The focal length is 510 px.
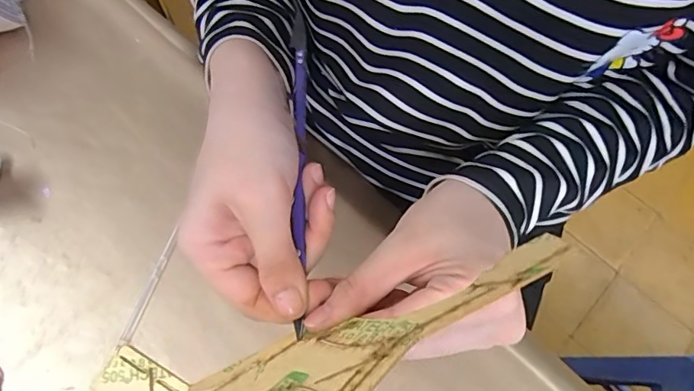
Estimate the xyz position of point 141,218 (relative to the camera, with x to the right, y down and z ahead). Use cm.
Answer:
(-15.3, 1.7, 37.4)

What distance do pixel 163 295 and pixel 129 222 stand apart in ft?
0.207

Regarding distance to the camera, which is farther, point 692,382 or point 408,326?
point 692,382

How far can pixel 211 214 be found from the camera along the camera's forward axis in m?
0.223

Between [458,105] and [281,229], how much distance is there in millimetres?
156

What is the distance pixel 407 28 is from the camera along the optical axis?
29.5 cm

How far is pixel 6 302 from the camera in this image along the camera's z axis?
338mm

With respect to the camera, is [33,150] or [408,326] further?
[33,150]

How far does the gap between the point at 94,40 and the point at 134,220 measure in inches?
7.06

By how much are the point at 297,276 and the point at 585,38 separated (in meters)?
0.188

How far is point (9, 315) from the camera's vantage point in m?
0.336

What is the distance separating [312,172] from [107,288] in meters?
0.195

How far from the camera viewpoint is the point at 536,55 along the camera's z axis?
0.278 metres

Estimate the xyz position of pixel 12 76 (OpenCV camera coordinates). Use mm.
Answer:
(-277, -98, 412)

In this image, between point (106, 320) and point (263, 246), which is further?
point (106, 320)

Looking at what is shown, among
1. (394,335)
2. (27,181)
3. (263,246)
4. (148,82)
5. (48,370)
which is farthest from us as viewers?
(148,82)

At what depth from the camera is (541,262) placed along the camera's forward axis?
7.27 inches

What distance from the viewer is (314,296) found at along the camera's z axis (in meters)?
0.234

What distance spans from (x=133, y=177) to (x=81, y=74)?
11.3 centimetres

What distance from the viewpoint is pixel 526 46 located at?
0.278m

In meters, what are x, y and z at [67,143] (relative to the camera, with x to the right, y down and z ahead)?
(-0.220, -0.041, 0.393)

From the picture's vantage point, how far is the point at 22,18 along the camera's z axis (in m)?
0.417

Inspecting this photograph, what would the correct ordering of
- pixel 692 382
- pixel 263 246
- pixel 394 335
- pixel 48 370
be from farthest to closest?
pixel 692 382 > pixel 48 370 > pixel 263 246 > pixel 394 335
